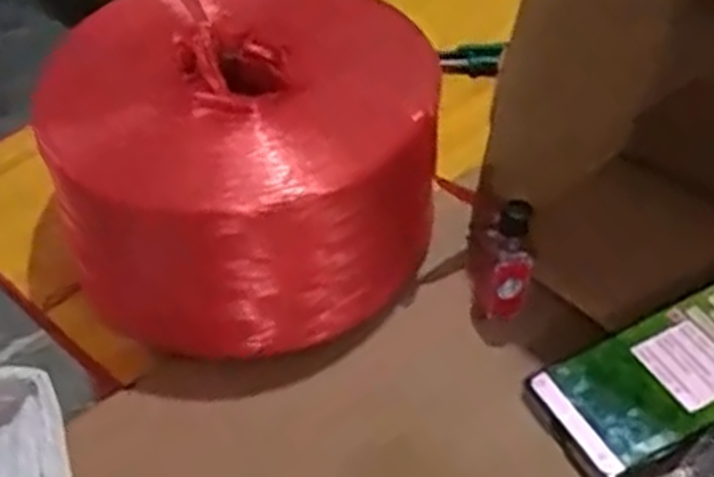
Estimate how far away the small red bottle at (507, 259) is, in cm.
56.6
